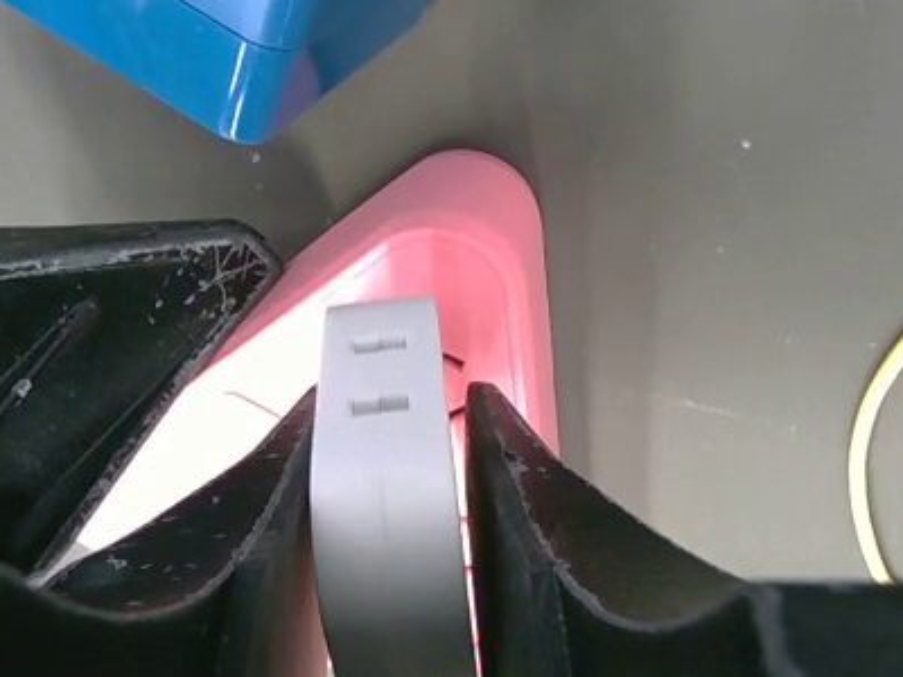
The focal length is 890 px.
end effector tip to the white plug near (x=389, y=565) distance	0.050 m.
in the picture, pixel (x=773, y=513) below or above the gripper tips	Below.
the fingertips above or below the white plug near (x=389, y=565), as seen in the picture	Above.
